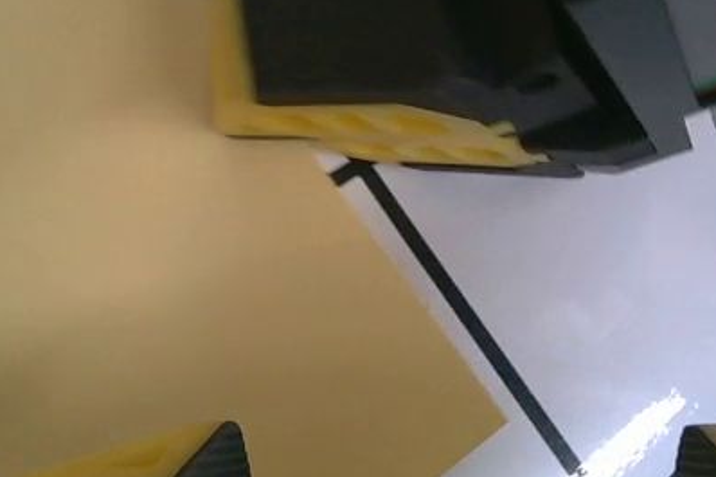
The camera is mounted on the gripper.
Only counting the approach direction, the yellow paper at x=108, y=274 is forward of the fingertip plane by 48 mm.
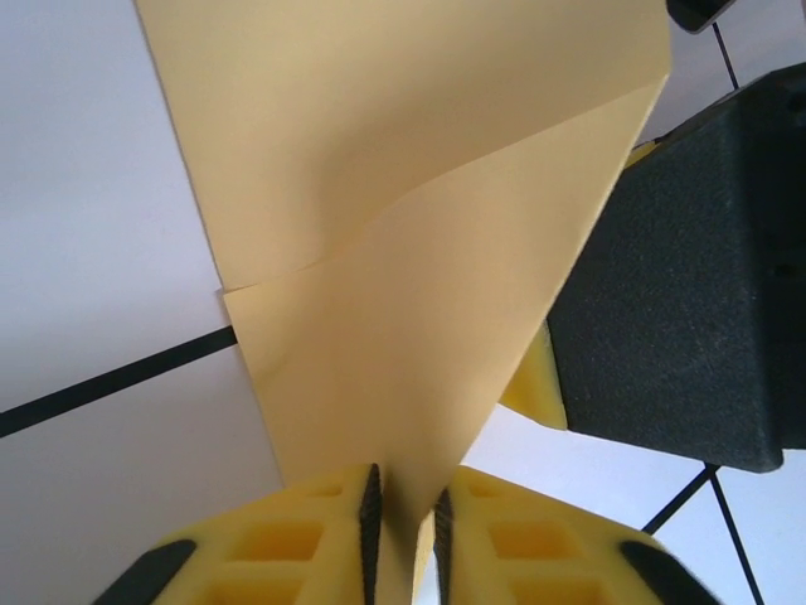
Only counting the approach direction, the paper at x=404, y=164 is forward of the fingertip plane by 61 mm.
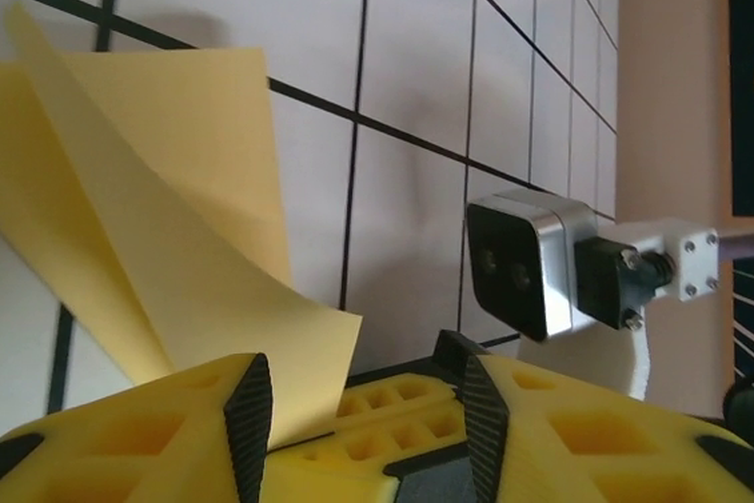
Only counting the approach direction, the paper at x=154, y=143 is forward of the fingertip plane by 54 mm.
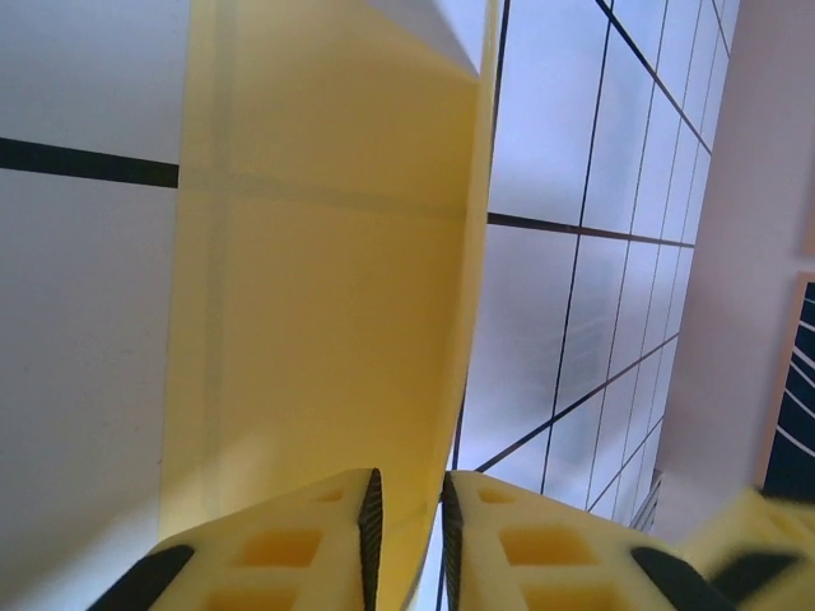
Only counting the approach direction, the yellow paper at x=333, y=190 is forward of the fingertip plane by 46 mm.
